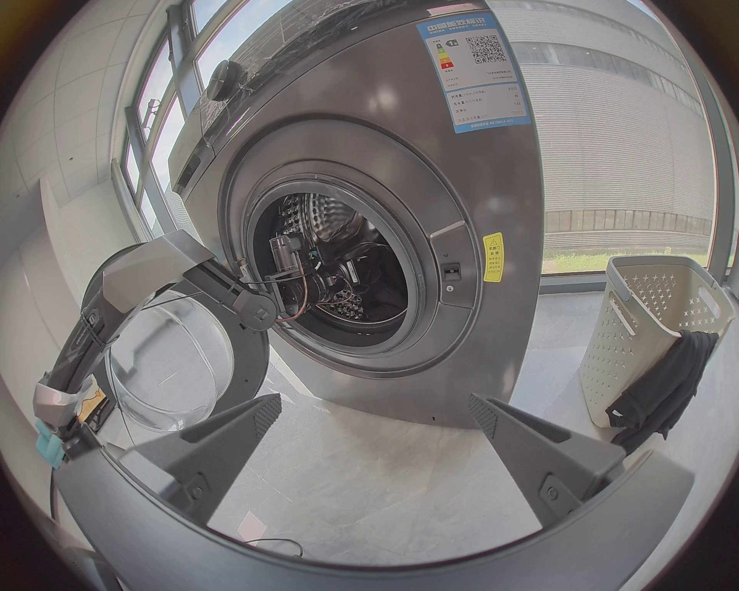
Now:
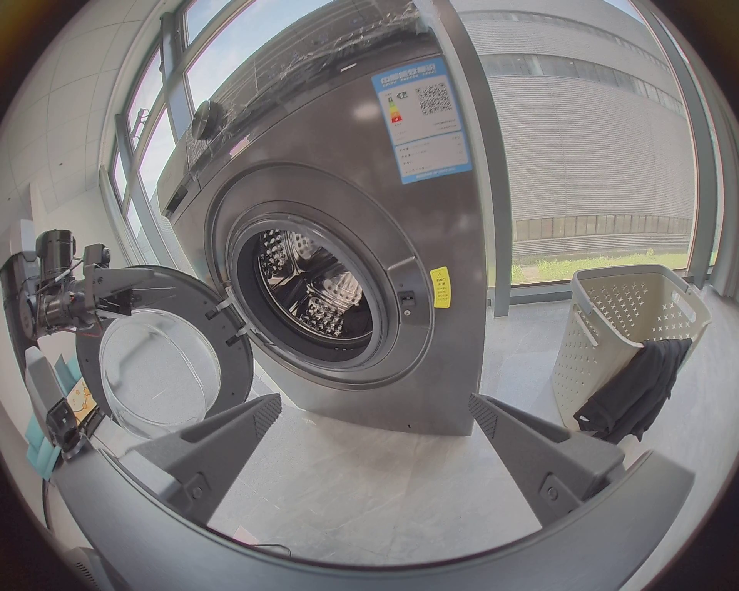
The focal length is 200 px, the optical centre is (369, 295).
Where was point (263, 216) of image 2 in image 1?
[285, 179]
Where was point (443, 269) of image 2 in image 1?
[498, 235]
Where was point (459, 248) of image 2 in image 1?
[516, 211]
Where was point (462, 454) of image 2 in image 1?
[487, 449]
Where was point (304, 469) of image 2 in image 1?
[319, 461]
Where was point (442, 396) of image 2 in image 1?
[475, 385]
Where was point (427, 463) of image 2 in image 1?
[450, 458]
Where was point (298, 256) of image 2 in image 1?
[317, 238]
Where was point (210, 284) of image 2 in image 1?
[224, 262]
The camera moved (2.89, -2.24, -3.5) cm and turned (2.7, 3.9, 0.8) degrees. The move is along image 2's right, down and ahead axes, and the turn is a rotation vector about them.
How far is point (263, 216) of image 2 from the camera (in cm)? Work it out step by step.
Match in image 1: (285, 179)
Lens distortion: too large to triangulate
Estimated depth ≈ 25.4 cm
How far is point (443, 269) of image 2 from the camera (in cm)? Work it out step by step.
Match in image 1: (498, 235)
Lens distortion: too large to triangulate
Estimated depth ≈ 21.6 cm
